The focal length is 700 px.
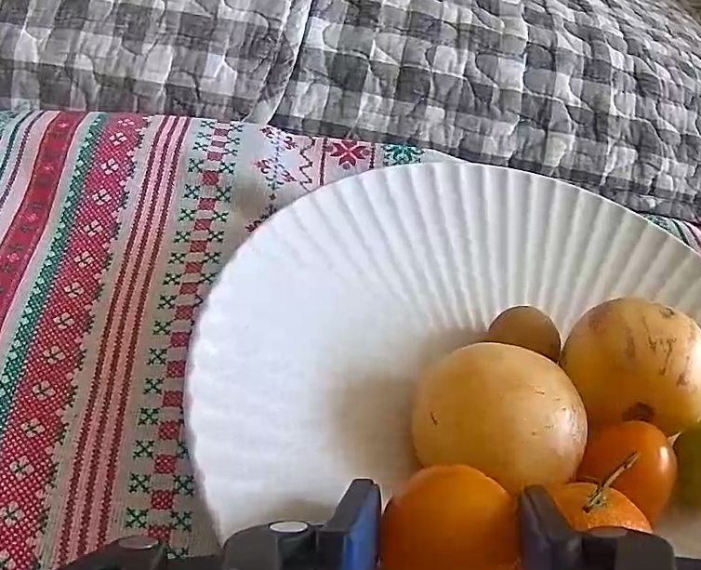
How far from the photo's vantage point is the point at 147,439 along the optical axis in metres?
0.190

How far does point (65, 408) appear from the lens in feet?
0.627

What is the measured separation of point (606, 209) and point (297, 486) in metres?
0.165

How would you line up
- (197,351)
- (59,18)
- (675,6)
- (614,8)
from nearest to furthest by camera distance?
(197,351) < (59,18) < (614,8) < (675,6)

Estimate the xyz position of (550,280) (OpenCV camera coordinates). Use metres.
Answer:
(0.073, -0.002, 0.246)

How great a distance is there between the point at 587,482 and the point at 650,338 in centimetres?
4.7

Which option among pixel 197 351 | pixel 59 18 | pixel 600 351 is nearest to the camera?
pixel 197 351

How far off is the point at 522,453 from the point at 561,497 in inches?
0.62

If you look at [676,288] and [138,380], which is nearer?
[138,380]

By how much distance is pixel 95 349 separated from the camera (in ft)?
0.685

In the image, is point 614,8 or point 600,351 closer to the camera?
point 600,351

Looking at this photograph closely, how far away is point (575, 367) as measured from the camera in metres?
0.196

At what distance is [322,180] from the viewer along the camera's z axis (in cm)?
28.2

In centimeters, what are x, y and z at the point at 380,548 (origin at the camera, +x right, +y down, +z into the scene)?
(0.6, 5.7, 14.4)

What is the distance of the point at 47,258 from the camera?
233 millimetres

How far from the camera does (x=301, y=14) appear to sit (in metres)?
0.303

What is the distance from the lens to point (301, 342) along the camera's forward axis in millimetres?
197

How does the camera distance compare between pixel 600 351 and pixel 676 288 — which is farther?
pixel 676 288

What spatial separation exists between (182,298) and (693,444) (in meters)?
0.168

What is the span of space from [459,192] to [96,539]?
0.552ft

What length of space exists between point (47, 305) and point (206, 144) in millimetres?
95

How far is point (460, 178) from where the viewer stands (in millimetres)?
251

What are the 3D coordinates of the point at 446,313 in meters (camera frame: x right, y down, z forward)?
(0.032, 0.010, 0.231)
